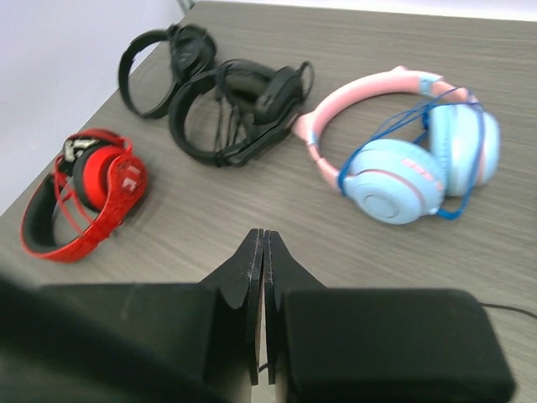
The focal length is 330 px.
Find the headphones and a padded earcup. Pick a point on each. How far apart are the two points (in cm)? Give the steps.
Headphones: pixel (399, 182), depth ≈ 28.4 cm
Padded earcup: pixel (454, 129), depth ≈ 28.9 cm
Gap across the image ≈ 7.0 cm
Depth gap = 28.9 - 28.4 = 0.5 cm
Distance = √(gap across the image² + depth gap²) = √(7.0² + 0.5²) = 7.0 cm
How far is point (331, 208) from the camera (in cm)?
37.0
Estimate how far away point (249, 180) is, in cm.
42.1
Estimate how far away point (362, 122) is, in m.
0.42
